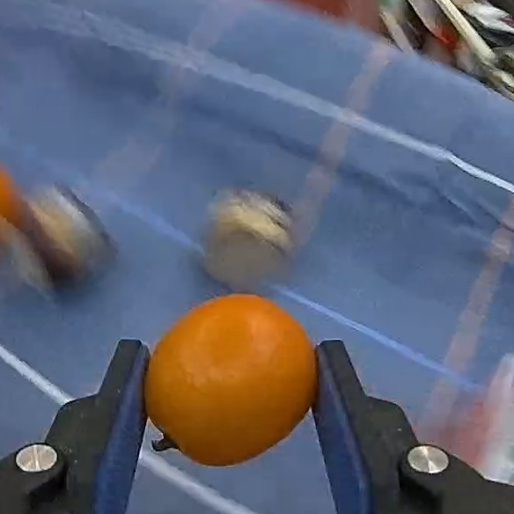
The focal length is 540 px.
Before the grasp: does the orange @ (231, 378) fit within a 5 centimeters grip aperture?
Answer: Yes
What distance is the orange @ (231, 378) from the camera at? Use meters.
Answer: 0.106
